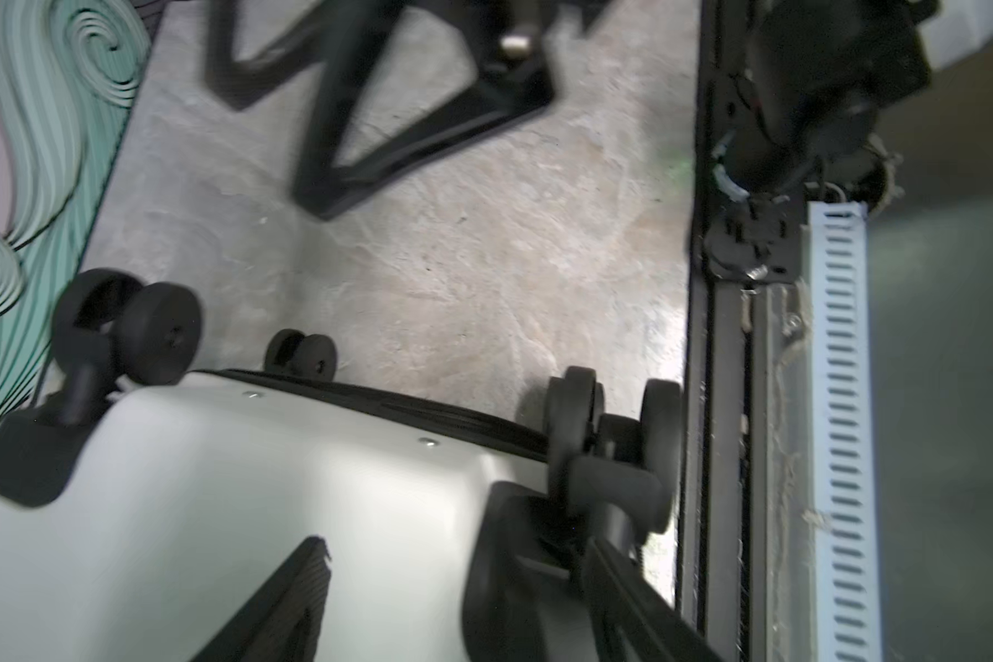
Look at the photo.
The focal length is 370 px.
Does the end effector need a leftward or rightward shift to align with the black wheel at (157, 328)? -> left
Along the approach axis only, how far from the fingertips to the black wheel at (157, 328) in millimetres? -> 120 mm
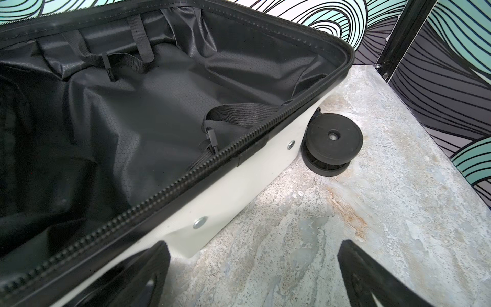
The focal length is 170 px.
Does the end effector need a leftward or rightward shift to align with the suitcase at (161, 100)? -> left
Along the approach axis only, how far from the fingertips to the suitcase at (161, 100) in millimetres? -> 202 mm
